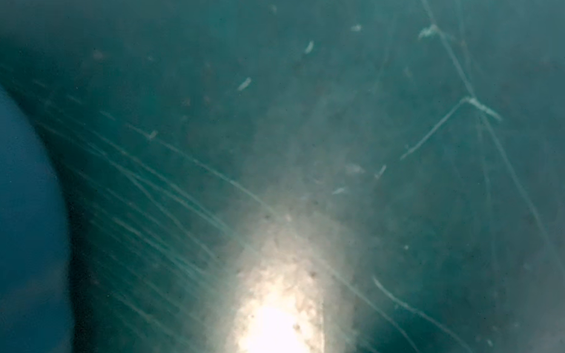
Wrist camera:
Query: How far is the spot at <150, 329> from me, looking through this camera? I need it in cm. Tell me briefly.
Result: It's roughly 10.5 cm from the lens.
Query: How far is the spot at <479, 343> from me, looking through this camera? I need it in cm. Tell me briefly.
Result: It's roughly 8.1 cm from the lens.
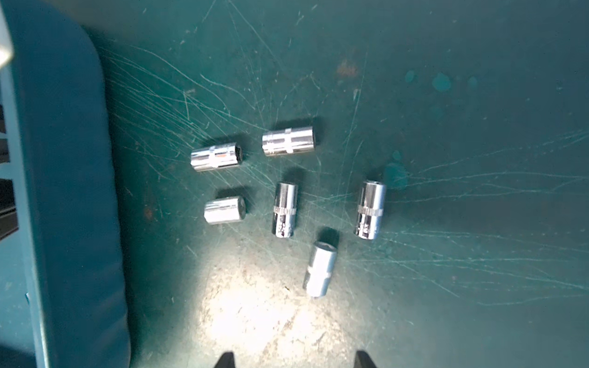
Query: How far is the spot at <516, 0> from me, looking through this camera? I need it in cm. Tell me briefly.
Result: It's roughly 14.8 cm from the lens.
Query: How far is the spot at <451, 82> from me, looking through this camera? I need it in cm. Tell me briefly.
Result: It's roughly 15.4 cm from the lens.
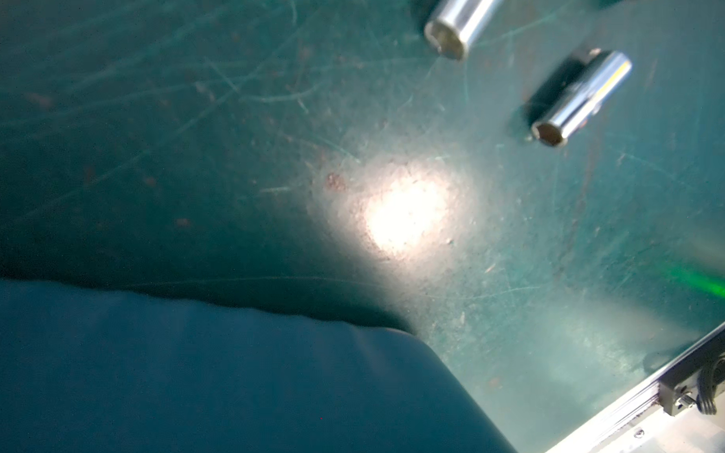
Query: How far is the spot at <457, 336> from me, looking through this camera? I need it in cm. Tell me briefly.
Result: It's roughly 12.4 cm from the lens.
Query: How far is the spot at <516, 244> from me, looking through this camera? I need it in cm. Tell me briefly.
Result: It's roughly 11.0 cm from the lens.
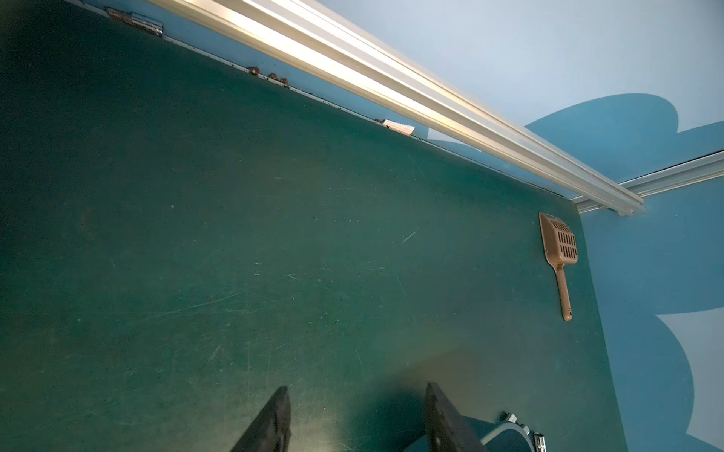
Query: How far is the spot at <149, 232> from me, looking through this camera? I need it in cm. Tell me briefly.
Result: It's roughly 18.0 cm from the lens.
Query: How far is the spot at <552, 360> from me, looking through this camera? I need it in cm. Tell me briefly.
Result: It's roughly 41.6 cm from the lens.
